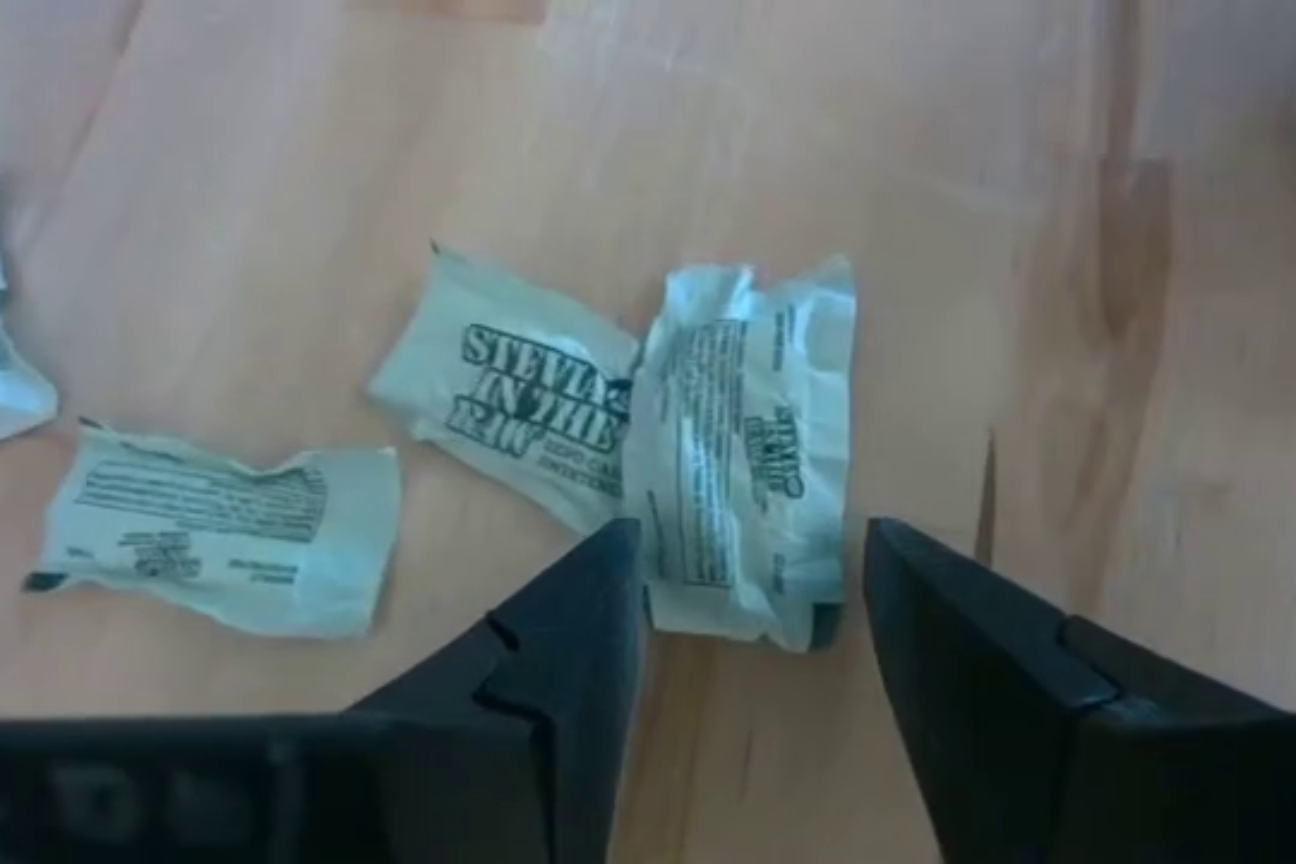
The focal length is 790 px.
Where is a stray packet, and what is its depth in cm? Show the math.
Position in the image: (250, 543)
Endpoints: (207, 613), (219, 458)
Apparent span = √((219 - 207)² + (613 - 458)²) = 155 px
Actual span ≈ 2.4 cm
Depth = focal length · actual span / apparent span = 790 · 2.4 / 155 = 12.2 cm
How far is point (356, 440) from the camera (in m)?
0.126
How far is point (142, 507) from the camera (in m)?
0.121
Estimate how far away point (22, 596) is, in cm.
12.6
